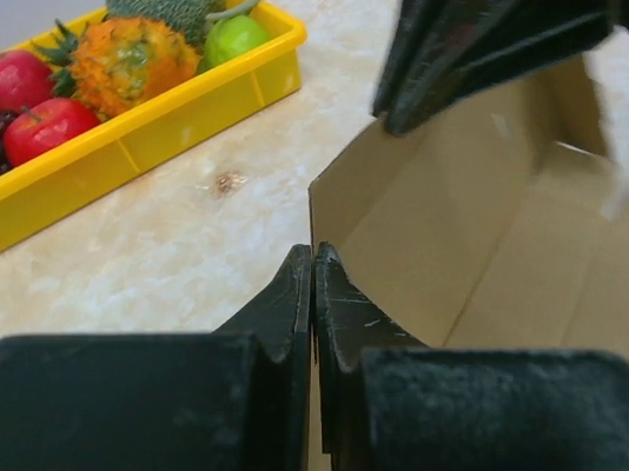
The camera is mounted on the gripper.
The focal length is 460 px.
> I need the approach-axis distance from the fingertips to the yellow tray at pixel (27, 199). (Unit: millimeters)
140 millimeters
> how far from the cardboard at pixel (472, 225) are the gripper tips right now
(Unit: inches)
5.5 inches
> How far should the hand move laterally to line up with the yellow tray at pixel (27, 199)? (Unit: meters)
left 0.220 meters
